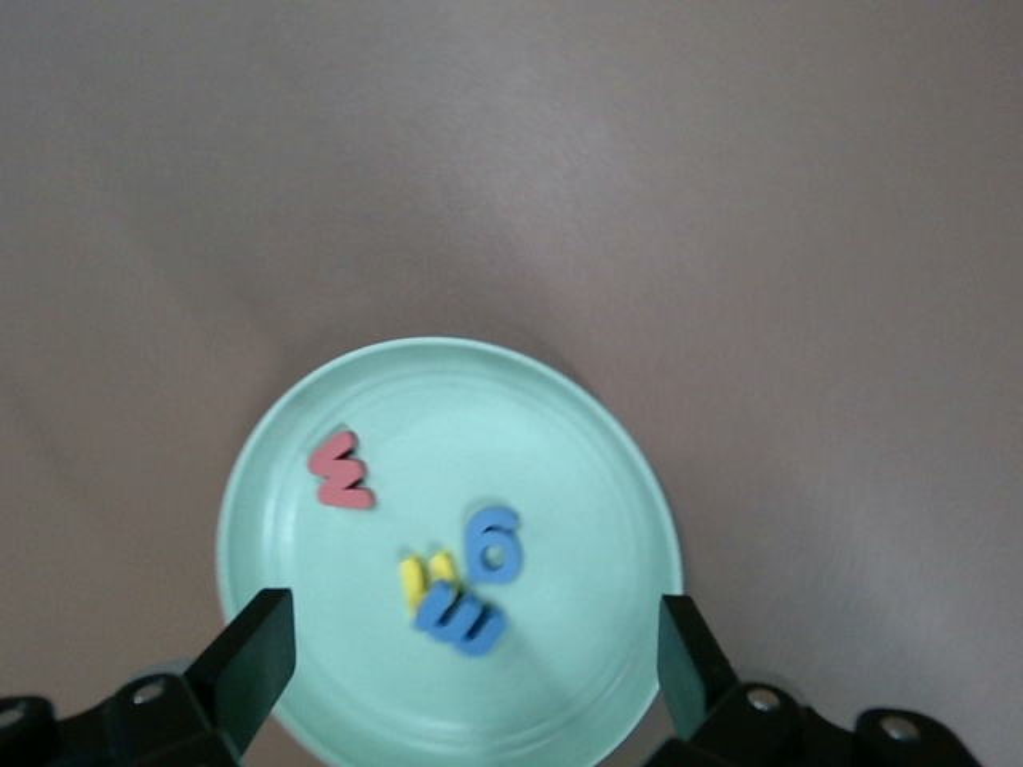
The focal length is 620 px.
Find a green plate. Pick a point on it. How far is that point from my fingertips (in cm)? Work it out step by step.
Where the fingertips would meet: at (477, 624), depth ≈ 16.4 cm
Green plate: at (467, 424), depth ≈ 27.4 cm
Forward = object depth − fingertip depth = 27.4 − 16.4 = 11.0 cm
Right of the fingertips ≈ -1.1 cm
Down from the fingertips ≈ -4.7 cm
Straight-line distance = √(forward² + right² + down²) = √(11.0² + (-1.1)² + (-4.7)²) = 12.0 cm
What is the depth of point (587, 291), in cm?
26.5
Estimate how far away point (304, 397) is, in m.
0.265
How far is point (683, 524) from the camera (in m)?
0.266
